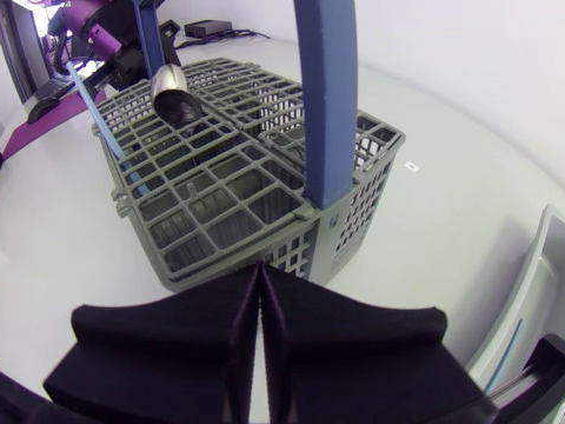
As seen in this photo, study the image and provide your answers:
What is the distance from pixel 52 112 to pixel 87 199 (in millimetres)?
536

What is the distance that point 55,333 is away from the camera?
163 millimetres

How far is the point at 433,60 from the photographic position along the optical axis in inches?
16.54

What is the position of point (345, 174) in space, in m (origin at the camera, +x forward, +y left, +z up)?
(0.110, -0.027, 0.015)

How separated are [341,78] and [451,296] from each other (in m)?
0.214

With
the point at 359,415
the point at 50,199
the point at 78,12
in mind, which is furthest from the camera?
the point at 50,199

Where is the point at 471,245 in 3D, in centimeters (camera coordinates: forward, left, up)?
(22.8, -19.8, -3.7)

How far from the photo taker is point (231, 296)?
0.064 meters

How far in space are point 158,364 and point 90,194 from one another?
0.342 metres

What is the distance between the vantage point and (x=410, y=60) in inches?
18.28

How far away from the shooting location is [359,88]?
463mm

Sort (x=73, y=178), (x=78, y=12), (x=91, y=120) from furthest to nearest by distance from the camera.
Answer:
(x=91, y=120) → (x=73, y=178) → (x=78, y=12)

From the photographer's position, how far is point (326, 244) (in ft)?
0.459

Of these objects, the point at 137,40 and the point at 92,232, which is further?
the point at 92,232

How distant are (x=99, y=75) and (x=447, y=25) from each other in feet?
1.871

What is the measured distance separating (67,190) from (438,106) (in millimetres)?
654

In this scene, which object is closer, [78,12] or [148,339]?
[148,339]

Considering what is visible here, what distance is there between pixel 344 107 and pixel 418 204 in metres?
0.226

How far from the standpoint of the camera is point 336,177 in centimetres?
10.6

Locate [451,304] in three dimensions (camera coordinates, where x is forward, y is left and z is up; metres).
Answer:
(0.190, -0.148, -0.082)

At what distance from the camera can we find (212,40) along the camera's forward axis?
0.788m

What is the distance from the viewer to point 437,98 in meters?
0.457

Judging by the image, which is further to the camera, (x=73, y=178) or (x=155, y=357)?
(x=73, y=178)
